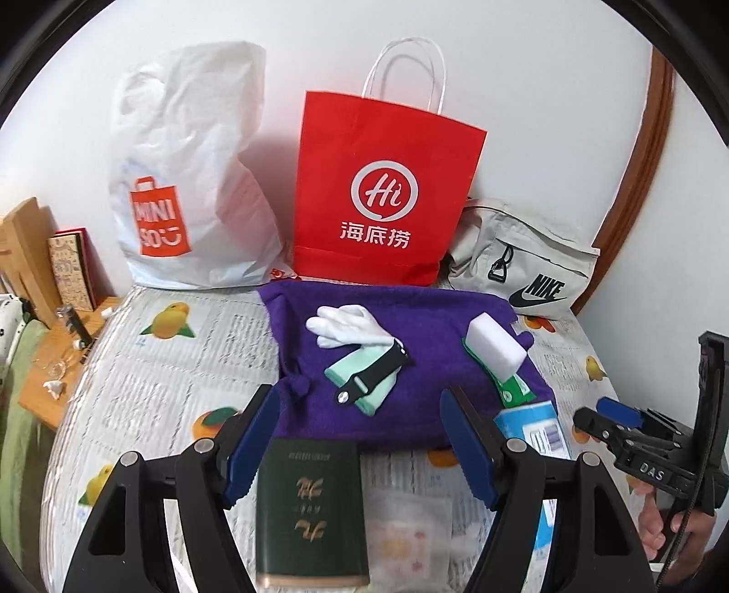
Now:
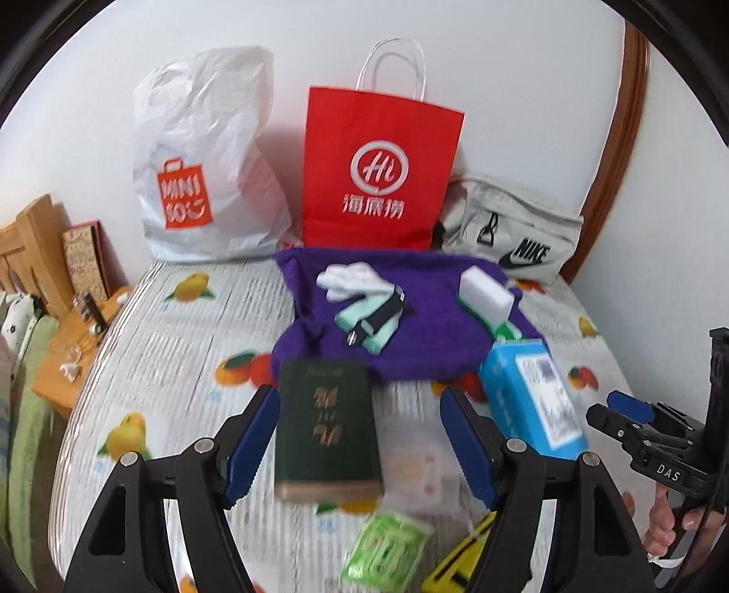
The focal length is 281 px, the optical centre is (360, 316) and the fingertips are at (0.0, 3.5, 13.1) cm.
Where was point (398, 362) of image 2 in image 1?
[393, 431]
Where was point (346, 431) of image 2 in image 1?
[330, 525]
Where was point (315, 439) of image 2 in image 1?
[298, 532]
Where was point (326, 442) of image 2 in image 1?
[309, 537]
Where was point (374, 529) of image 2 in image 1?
out of view
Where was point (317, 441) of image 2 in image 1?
[300, 534]
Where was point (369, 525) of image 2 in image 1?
out of view
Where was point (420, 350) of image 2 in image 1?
[419, 408]
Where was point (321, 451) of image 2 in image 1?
[304, 545]
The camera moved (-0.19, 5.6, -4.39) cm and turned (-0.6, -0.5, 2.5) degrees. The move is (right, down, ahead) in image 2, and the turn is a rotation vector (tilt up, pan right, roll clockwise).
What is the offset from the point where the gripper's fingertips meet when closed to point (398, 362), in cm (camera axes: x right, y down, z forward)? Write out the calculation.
Match in image 1: (393, 431)
Lens distortion: too large to triangulate
Depth by eye ≈ 28.4 cm
Right of the camera ≈ 4.0 cm
Down from the camera ≈ 4.7 cm
Offset = (right, down, depth) - fingertips = (4.0, 4.7, 28.4) - (0.0, 3.5, 13.1) = (4.0, 1.2, 15.3) cm
Is that point where the fingertips would close? no
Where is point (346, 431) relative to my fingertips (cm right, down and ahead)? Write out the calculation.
Match in image 1: (330, 525)
Lens distortion: too large to triangulate
Depth by eye ≈ 19.9 cm
Right of the camera ≈ -1.1 cm
Down from the camera ≈ 8.6 cm
Offset = (right, down, depth) - fingertips = (-1.1, 8.6, 19.9) - (0.0, 3.5, 13.1) = (-1.1, 5.1, 6.8) cm
Is that point where the fingertips would close? no
